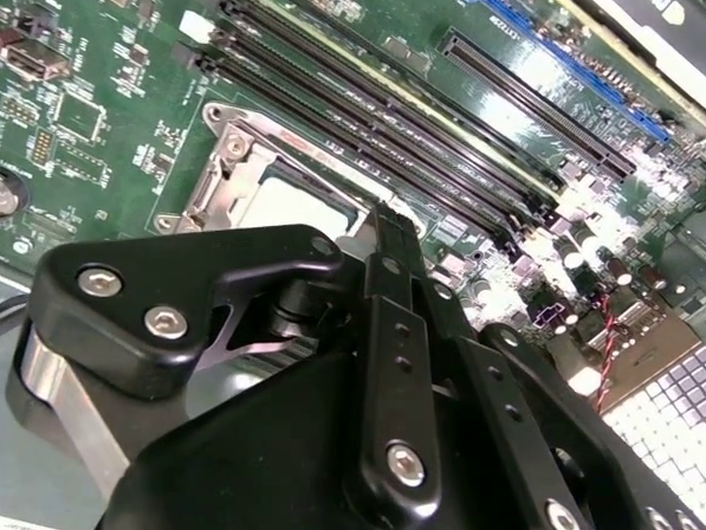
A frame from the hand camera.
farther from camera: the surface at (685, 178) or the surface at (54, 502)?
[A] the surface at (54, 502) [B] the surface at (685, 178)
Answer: [B]
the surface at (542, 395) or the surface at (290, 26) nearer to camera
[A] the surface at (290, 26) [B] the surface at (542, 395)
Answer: [B]
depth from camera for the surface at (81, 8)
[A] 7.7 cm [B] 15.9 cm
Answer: [B]
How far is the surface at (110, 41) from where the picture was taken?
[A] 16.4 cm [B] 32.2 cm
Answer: [A]
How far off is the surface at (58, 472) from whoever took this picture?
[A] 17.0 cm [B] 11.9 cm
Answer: [A]
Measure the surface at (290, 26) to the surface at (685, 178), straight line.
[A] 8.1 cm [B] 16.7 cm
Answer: [B]
